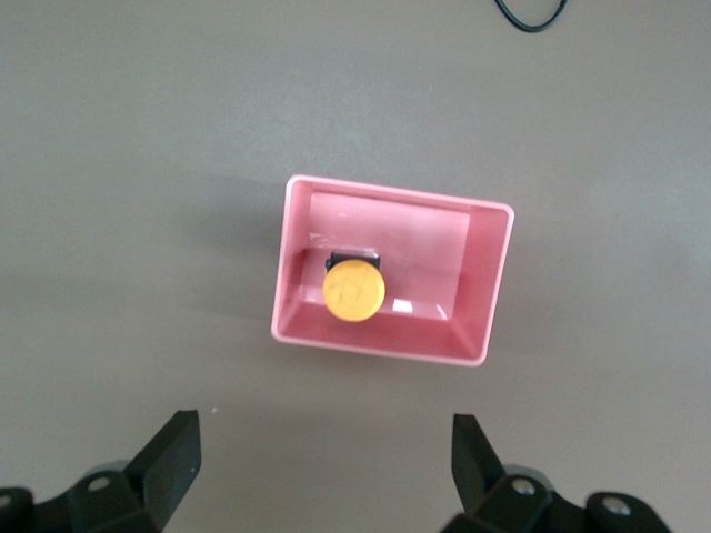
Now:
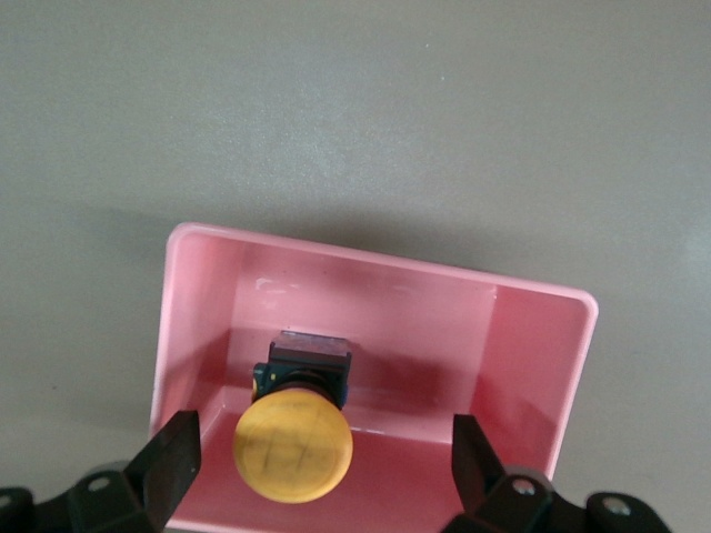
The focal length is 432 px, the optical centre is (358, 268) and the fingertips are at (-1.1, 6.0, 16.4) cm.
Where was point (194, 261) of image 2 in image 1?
[297, 198]
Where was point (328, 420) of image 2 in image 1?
[372, 272]
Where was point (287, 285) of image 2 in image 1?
[338, 221]
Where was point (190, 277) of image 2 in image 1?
[295, 206]
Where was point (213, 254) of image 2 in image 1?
[304, 195]
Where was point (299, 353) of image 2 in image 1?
[350, 254]
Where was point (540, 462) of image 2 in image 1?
[488, 306]
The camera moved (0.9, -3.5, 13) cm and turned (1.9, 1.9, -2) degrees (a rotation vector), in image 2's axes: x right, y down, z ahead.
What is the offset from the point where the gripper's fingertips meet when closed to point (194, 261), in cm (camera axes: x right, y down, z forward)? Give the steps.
Match in image 1: (297, 198)
Lens distortion: small
Corrected for the turn = (297, 198) rotated by (-1.9, -1.9, 2) degrees = (285, 210)
Parallax in x = 285 − 194 = 91 px
Pixels from centre = 285 − 358 = -73 px
Depth = (focal length × move right − pixels from centre × move ahead) / parallax = (432 × 0.9 − (-73) × 13) / 91 = (388.8 − (-949)) / 91 = 1337.8 / 91 = 14.7 cm
Right of the camera = (x − centre x) × depth / focal length = (194 − 358) × 14.7 / 432 = -5.6 cm
Down from the camera = (y − centre y) × depth / focal length = (261 − 268) × 14.7 / 432 = -0.2 cm
Offset = (right, down, depth) − fingertips = (-5.6, -0.2, 14.7) − (-1.1, 6.0, 16.4) = (-4.5, -6.2, -1.7) cm
If I closed now, would that point be between the fingertips? no
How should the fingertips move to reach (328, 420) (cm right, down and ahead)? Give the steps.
Match in image 1: (372, 272)
Lens distortion: small
Corrected for the turn = (372, 272) rotated by (-1.9, -1.9, 2) degrees = (357, 287)
Parallax in y = 287 − 420 = -133 px
Pixels from centre = 287 − 268 = 19 px
Depth = (focal length × move down − pixels from centre × move ahead) / parallax = (432 × (-3.5) − 19 × 13) / (-133) = (-1512 − 247) / (-133) = -1759 / (-133) = 13.2 cm
Right of the camera = (x − centre x) × depth / focal length = (328 − 358) × 13.2 / 432 = -0.9 cm
Down from the camera = (y − centre y) × depth / focal length = (420 − 268) × 13.2 / 432 = 4.6 cm
Offset = (right, down, depth) − fingertips = (-0.9, 4.6, 13.2) − (-1.1, 6.0, 16.4) = (0.2, -1.4, -3.2) cm
If I closed now, would that point be between the fingertips? maybe
